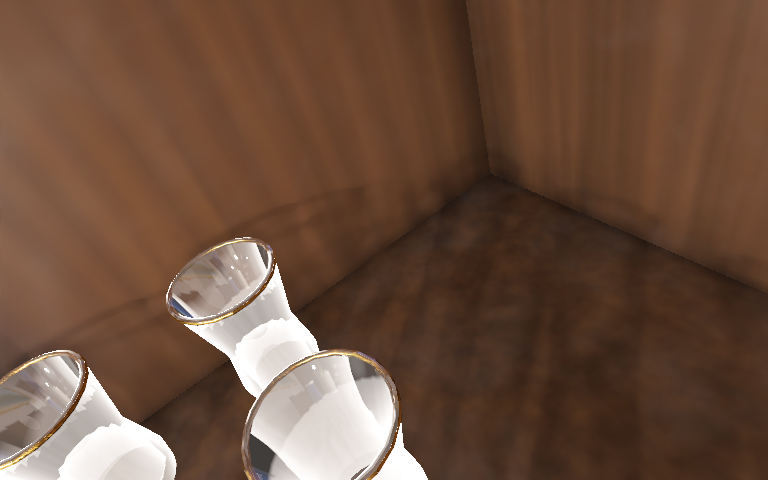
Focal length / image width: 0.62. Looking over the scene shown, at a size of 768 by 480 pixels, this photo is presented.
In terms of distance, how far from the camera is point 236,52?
0.225 m

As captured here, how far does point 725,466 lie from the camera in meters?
0.188

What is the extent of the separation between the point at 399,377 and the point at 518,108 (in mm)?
181

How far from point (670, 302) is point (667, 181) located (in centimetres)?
6.2

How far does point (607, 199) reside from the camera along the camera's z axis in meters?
0.287

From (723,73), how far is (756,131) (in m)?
0.028

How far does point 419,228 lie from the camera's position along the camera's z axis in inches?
13.47

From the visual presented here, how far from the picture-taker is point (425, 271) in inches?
12.17

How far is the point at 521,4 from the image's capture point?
257 millimetres

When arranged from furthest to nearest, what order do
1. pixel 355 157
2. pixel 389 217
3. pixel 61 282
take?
pixel 389 217 > pixel 355 157 > pixel 61 282

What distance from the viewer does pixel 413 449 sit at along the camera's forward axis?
0.225 m

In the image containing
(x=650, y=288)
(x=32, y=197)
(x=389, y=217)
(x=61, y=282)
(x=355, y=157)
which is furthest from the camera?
(x=389, y=217)

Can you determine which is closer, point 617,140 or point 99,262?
point 99,262

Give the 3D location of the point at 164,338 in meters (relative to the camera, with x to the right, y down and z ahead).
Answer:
(-0.122, 0.055, 0.266)

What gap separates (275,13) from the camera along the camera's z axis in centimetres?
22.7

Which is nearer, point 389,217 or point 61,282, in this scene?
point 61,282

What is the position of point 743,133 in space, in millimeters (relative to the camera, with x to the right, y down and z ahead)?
(152, -45, 203)

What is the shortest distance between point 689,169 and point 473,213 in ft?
0.449

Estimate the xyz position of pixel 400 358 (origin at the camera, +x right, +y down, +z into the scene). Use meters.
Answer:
(0.009, 0.065, 0.265)

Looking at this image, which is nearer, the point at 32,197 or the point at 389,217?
the point at 32,197

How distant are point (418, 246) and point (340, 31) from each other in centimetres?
14.5

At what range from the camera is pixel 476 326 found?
10.53 inches

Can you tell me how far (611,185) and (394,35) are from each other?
0.497 feet
